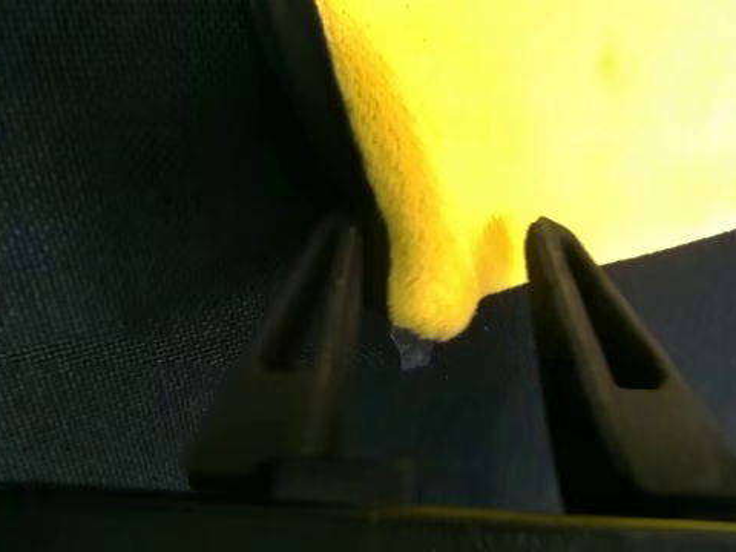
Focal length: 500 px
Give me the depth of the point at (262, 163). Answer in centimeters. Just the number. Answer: 11.6
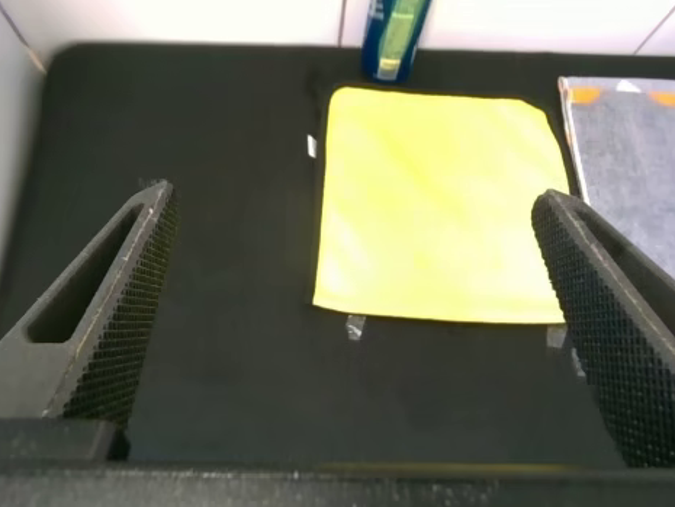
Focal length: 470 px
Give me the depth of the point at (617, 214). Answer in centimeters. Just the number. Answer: 54.9
